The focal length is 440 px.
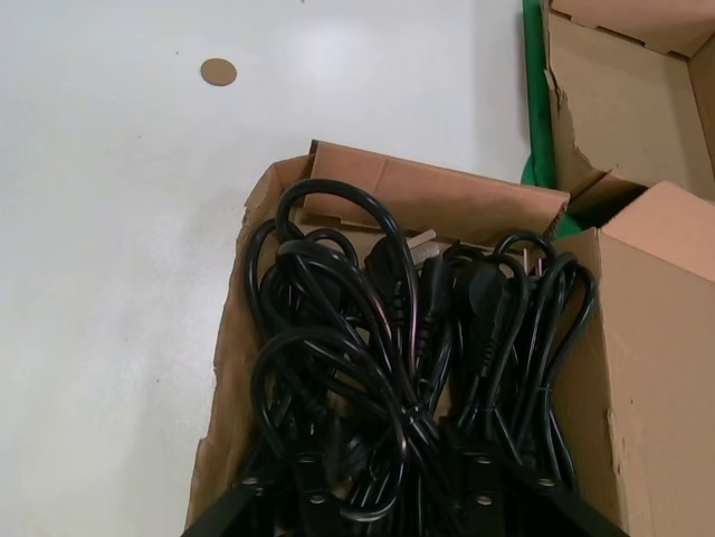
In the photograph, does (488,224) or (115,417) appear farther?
(488,224)

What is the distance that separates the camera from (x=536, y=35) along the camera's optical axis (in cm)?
41.4

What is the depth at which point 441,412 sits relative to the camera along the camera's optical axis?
0.270 m

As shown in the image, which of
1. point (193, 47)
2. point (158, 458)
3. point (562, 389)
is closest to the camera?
point (158, 458)

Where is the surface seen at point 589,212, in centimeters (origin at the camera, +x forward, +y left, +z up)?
(34.0, -17.9, 4.6)

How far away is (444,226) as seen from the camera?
0.997 feet

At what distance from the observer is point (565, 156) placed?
0.333m

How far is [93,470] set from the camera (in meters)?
0.223

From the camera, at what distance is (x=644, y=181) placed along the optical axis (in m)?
0.308

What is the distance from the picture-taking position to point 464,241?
1.032 feet

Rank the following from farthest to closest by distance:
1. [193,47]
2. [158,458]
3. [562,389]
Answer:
[193,47] > [562,389] > [158,458]

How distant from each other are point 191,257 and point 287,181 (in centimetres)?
7.7

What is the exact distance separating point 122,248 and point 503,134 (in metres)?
0.305

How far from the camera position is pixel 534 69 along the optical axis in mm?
398

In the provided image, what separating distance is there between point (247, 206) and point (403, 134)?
0.154m

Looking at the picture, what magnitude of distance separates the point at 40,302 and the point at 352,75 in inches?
10.75

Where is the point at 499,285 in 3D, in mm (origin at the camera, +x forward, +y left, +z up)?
(259, -83, -9)

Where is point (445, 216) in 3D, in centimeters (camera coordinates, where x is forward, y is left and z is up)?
(29.8, -5.8, 3.7)

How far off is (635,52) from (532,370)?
0.382 metres

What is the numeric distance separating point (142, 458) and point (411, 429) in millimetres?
146

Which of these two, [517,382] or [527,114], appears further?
[527,114]

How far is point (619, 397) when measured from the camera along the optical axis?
25.9 cm
